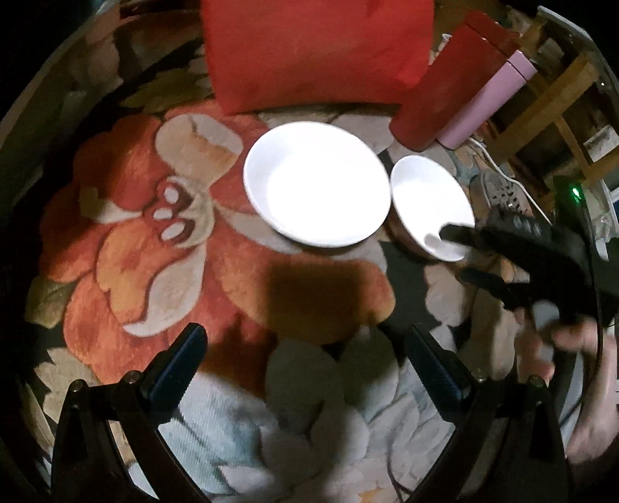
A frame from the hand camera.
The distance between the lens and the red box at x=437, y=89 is 19.0 centimeters.
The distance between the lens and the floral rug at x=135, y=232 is 16.9 centimeters.
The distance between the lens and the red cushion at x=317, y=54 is 16.6 centimeters.
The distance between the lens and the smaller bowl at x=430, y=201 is 22.5 centimeters.
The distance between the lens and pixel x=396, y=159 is 26.9 centimeters.
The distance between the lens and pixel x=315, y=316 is 18.9 centimeters.
